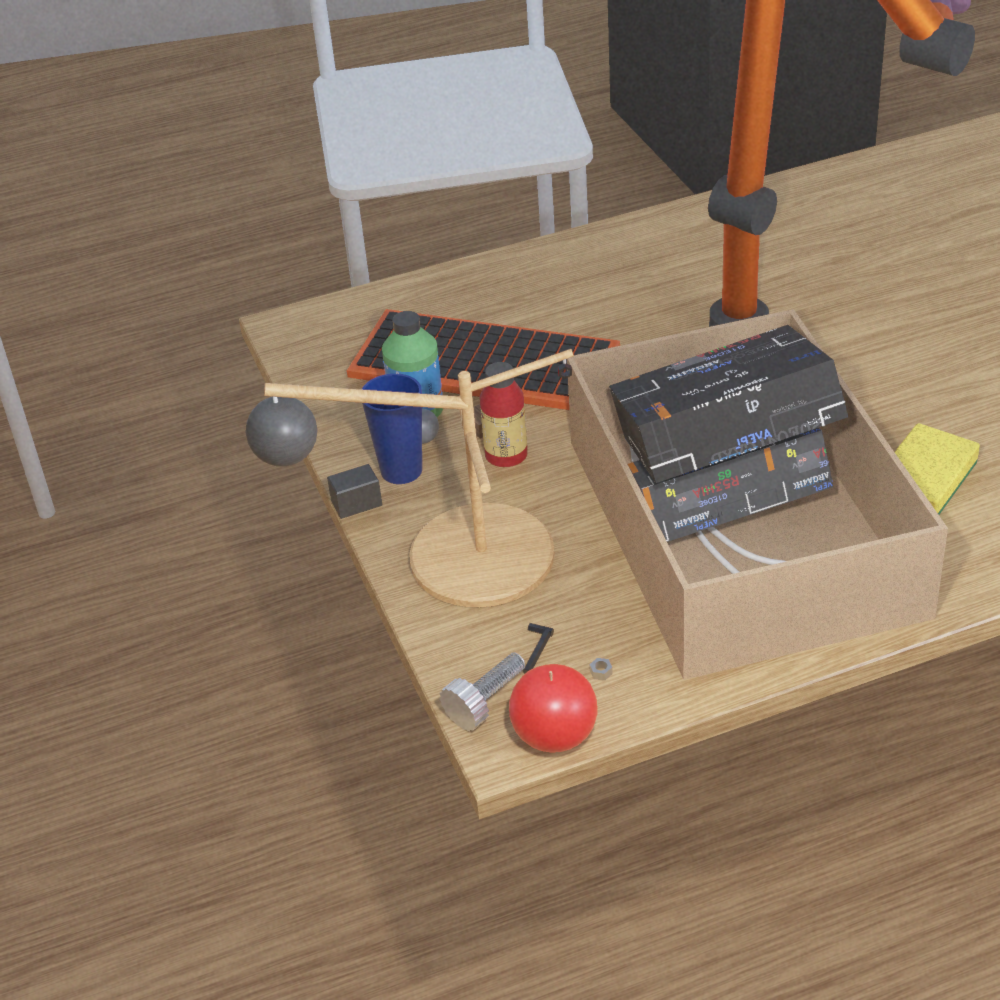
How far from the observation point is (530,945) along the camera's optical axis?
2.20 m

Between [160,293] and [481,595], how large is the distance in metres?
1.87

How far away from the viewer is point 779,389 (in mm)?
1637

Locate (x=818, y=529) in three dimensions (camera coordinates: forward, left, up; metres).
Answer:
(1.786, -0.332, -0.031)

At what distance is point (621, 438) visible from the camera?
1.92 meters

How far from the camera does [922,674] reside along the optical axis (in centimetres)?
250.9

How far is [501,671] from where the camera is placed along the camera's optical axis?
63.91 inches

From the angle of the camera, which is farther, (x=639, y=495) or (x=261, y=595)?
(x=261, y=595)

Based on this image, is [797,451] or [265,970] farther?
[265,970]

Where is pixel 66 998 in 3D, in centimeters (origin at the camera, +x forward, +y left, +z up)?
(218.8, 55.4, -63.7)

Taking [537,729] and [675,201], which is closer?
[537,729]

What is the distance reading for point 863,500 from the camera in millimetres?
1786

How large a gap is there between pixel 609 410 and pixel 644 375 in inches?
5.34

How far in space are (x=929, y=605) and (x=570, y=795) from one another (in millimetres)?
843

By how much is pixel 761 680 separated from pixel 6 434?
1.87 metres

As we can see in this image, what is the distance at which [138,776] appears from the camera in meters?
2.46

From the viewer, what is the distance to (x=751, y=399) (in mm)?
1637

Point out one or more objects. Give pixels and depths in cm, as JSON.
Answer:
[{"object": "hex key", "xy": [540, 644], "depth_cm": 168.0}, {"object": "nut", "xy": [601, 673], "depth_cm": 164.3}]
